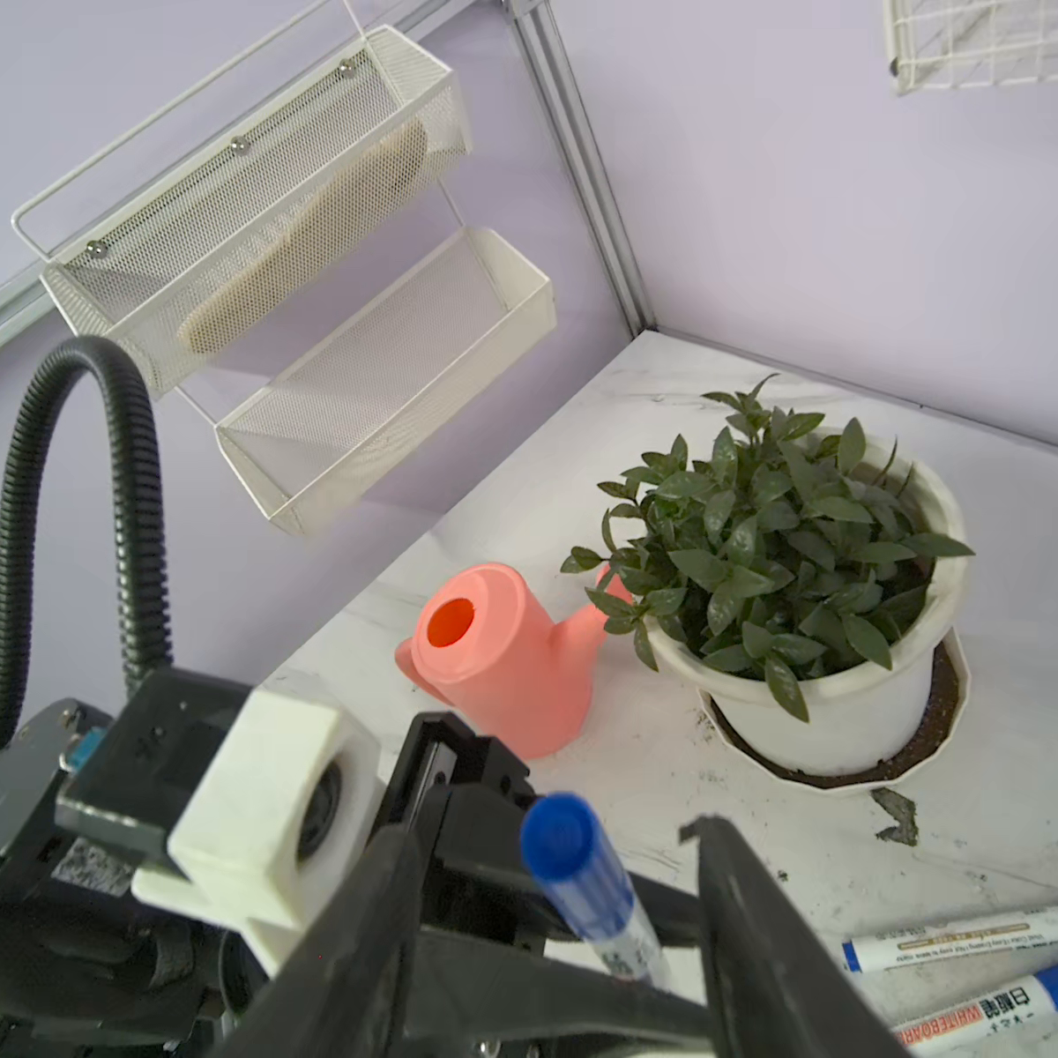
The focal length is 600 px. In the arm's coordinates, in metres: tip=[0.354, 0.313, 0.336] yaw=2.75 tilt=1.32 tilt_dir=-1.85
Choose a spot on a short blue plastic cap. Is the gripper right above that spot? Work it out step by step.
Short blue plastic cap: pixel (561, 828)
Spot straight below the gripper: (576, 882)
Gap right in the picture ≈ -0.001 m
Gap up in the picture ≈ 0.007 m
Picture right, in the arm's axes = (cos(yaw), sin(yaw)) = (cos(2.75), sin(2.75)) = (-0.924, 0.382)
Picture up, in the arm's axes = (-sin(yaw), cos(yaw)) = (-0.382, -0.924)
Move = gap right × picture right + gap up × picture up = -0.001 × (-0.924, 0.382) + 0.007 × (-0.382, -0.924) = (-0.002, -0.007) m
Goal = tip + move = (0.354, 0.313) + (-0.002, -0.007) = (0.352, 0.306) m
Distance to move = √((-0.002)² + (-0.007)²) = 0.007 m
Lined up (within 0.02 m)? 0.007 < 0.02, so yes
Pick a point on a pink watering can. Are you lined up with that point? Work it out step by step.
Pink watering can: pixel (508, 666)
Spot straight below the gripper: (576, 882)
Gap right in the picture ≈ -0.119 m
Gap up in the picture ≈ 0.193 m
Picture right, in the arm's axes = (cos(yaw), sin(yaw)) = (cos(2.75), sin(2.75)) = (-0.924, 0.382)
Picture up, in the arm's axes = (-sin(yaw), cos(yaw)) = (-0.382, -0.924)
Move = gap right × picture right + gap up × picture up = -0.119 × (-0.924, 0.382) + 0.193 × (-0.382, -0.924) = (0.036, -0.224) m
Goal = tip + move = (0.354, 0.313) + (0.036, -0.224) = (0.390, 0.089) m
Distance to move = √(0.036² + (-0.224)²) = 0.227 m
Lined up (within 0.02 m)? 0.227 ≥ 0.02, so no
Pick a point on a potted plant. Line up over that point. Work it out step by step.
Potted plant: pixel (790, 570)
Spot straight below the gripper: (576, 882)
Gap right in the picture ≈ 0.064 m
Gap up in the picture ≈ 0.162 m
Picture right, in the arm's axes = (cos(yaw), sin(yaw)) = (cos(2.75), sin(2.75)) = (-0.924, 0.382)
Picture up, in the arm's axes = (-sin(yaw), cos(yaw)) = (-0.382, -0.924)
Move = gap right × picture right + gap up × picture up = 0.064 × (-0.924, 0.382) + 0.162 × (-0.382, -0.924) = (-0.121, -0.125) m
Goal = tip + move = (0.354, 0.313) + (-0.121, -0.125) = (0.233, 0.188) m
Distance to move = √((-0.121)² + (-0.125)²) = 0.174 m
Lined up before moving (within 0.02 m)? 0.174 ≥ 0.02, so no
